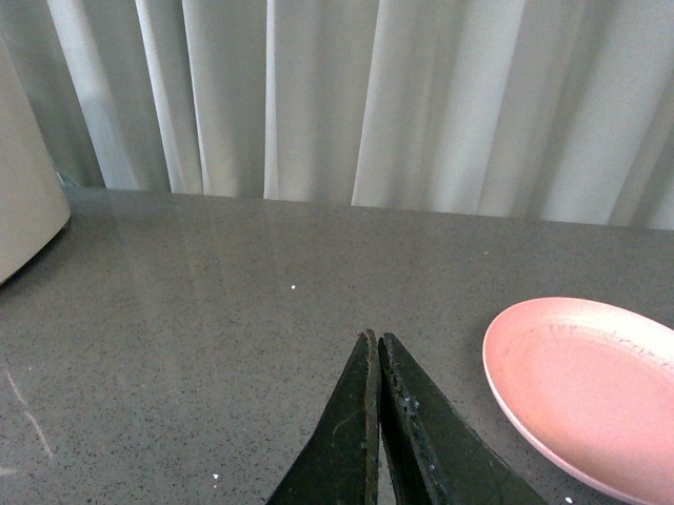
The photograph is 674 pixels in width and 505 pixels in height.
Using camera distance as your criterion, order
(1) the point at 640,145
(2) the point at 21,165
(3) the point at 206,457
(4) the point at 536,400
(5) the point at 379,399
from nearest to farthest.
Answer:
(5) the point at 379,399, (3) the point at 206,457, (4) the point at 536,400, (2) the point at 21,165, (1) the point at 640,145

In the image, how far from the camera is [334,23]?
1.907ft

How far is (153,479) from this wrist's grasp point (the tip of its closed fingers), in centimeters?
29.5

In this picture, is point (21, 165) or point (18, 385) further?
point (21, 165)

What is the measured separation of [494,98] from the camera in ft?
1.930

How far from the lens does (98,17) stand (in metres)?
0.609

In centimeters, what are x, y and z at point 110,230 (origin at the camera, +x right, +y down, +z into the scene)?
(-35.8, -4.4, 66.1)

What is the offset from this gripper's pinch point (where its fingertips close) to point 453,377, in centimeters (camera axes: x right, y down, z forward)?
(10.3, 9.2, 29.8)

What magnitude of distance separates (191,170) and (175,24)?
23.2cm

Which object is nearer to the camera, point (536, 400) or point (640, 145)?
point (536, 400)

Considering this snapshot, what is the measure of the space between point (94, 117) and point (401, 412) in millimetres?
801

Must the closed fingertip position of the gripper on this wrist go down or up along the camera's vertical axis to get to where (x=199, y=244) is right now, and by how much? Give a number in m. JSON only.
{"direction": "up", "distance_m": 0.042}

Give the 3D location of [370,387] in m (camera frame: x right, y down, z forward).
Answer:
(0.006, 0.024, 0.078)

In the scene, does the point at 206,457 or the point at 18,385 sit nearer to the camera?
the point at 206,457

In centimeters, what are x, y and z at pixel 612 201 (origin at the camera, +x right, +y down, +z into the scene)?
(43.1, -9.0, 65.0)

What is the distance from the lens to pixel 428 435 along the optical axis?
67 mm

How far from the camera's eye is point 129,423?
35.6 centimetres

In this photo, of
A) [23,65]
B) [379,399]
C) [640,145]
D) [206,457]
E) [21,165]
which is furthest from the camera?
[23,65]

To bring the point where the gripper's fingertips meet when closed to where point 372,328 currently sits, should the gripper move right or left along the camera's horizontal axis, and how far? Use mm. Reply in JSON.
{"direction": "right", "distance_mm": 30}

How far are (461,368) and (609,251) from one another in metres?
0.352

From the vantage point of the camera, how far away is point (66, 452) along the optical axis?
333 mm

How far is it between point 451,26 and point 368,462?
0.636 metres

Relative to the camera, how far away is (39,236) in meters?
0.565

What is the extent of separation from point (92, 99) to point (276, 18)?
1.143 ft

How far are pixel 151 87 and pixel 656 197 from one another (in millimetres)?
836

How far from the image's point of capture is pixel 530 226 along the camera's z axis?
2.207 ft

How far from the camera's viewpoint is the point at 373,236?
2.115 ft
